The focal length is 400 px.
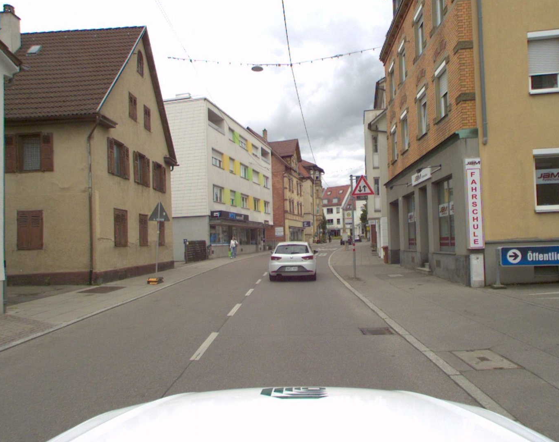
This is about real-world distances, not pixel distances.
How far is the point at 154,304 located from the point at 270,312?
3332mm

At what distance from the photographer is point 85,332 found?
6.93 meters

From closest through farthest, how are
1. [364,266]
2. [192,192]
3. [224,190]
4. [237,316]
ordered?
[237,316]
[364,266]
[192,192]
[224,190]

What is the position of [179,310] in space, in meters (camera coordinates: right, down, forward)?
(-2.23, 1.98, 8.88)

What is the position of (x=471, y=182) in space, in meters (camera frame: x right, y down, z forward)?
(5.35, -1.06, 11.01)

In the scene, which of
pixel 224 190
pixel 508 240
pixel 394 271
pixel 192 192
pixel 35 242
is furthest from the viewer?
pixel 224 190

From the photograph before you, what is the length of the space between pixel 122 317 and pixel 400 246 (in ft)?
50.8

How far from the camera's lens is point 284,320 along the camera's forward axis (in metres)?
7.42

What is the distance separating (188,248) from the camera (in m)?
27.7

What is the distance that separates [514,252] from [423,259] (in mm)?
5099

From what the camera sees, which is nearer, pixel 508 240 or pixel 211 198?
pixel 508 240

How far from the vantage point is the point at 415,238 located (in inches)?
645

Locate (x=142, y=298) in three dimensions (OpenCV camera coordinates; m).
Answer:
(-3.82, 2.15, 11.17)

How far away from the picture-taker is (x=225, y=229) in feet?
127

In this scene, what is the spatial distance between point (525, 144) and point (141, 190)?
14.9 metres

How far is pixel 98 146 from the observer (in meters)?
14.5

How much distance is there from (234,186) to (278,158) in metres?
20.6

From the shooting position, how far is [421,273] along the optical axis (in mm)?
14431

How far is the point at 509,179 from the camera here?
36.0 feet

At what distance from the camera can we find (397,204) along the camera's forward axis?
2052 cm

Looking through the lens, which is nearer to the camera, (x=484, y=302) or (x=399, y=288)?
(x=484, y=302)

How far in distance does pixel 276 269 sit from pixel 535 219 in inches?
311

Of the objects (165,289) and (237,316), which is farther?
(165,289)
